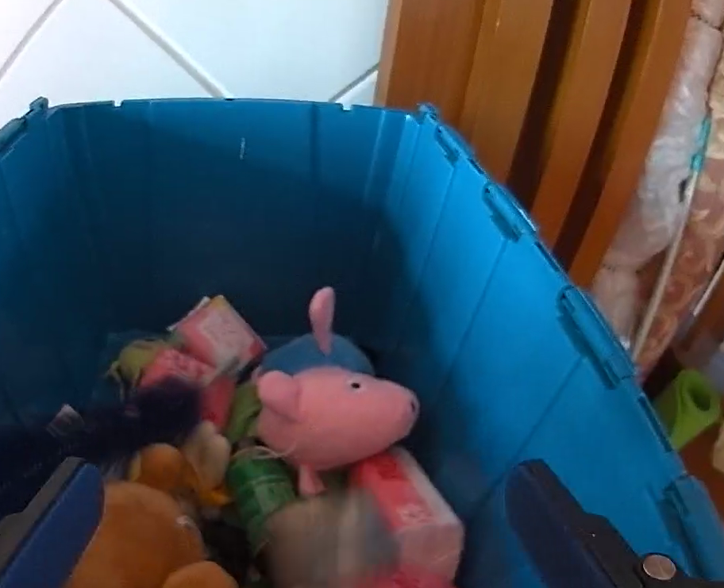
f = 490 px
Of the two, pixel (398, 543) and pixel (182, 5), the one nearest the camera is pixel (398, 543).
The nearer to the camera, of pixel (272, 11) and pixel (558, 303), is pixel (558, 303).
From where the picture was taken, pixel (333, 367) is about 376 mm away.
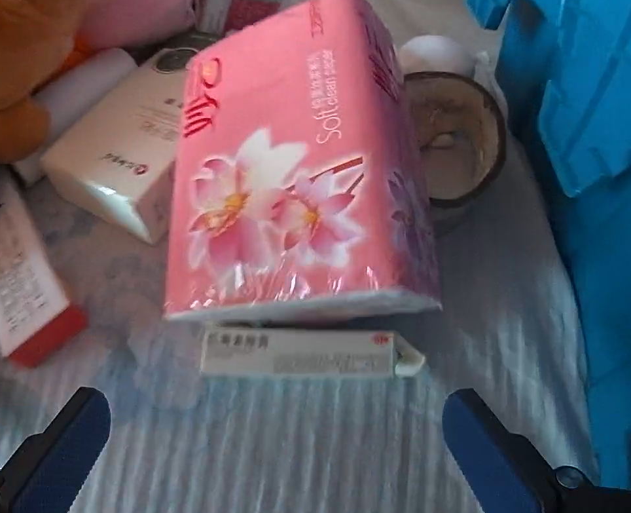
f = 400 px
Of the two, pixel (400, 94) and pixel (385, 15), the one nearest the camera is pixel (400, 94).
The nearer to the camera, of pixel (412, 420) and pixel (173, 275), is pixel (173, 275).
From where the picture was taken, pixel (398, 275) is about 97 mm away.
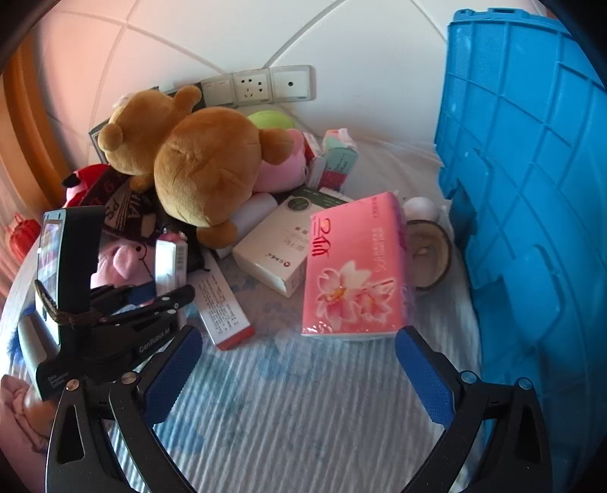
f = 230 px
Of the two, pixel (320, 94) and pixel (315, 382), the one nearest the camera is pixel (315, 382).
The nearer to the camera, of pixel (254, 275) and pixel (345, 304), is pixel (345, 304).
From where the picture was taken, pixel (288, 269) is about 223 mm away.
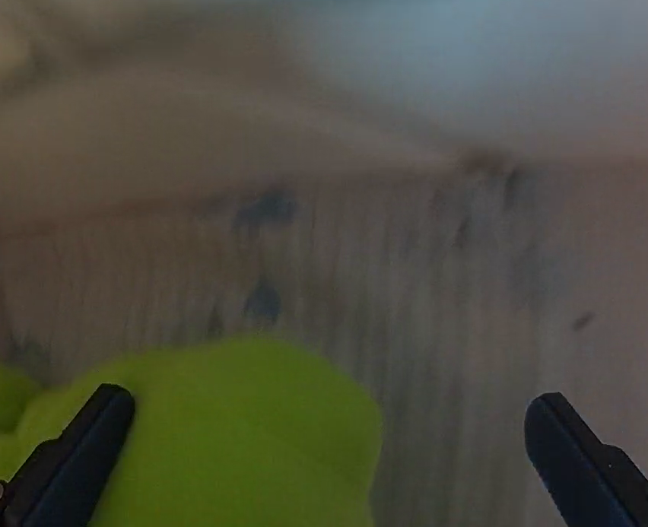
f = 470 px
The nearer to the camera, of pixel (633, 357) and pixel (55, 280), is pixel (633, 357).
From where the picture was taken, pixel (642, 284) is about 136 mm away.
